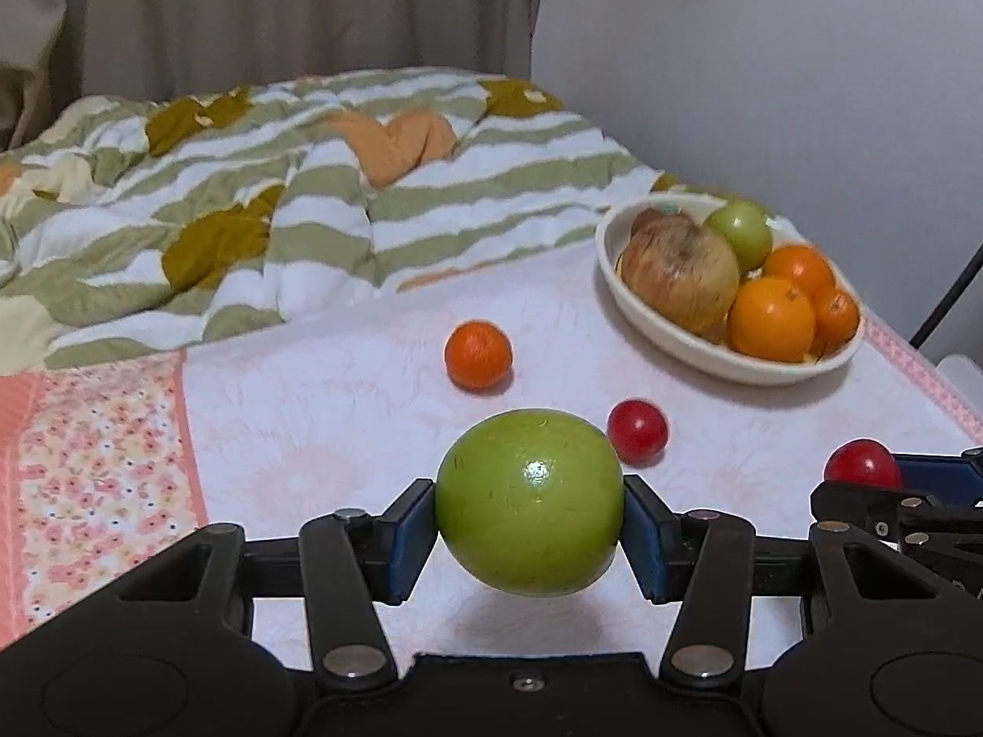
the tangerine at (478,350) is the destination; in depth from the camera, the tomato at (860,461) goes farther
The horizontal direction the tomato at (860,461) must move in the image to reach the green apple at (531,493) is left.
Looking at the image, the tangerine is positioned relative to the tomato at (860,461) in this vertical direction: up.
